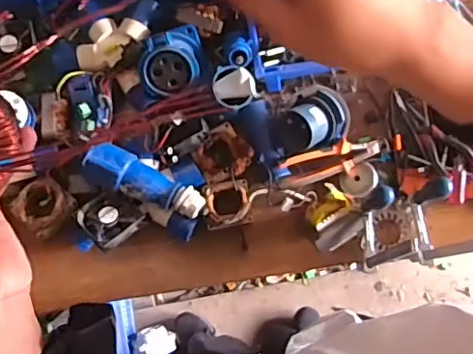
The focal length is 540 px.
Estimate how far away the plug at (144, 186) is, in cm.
86.0
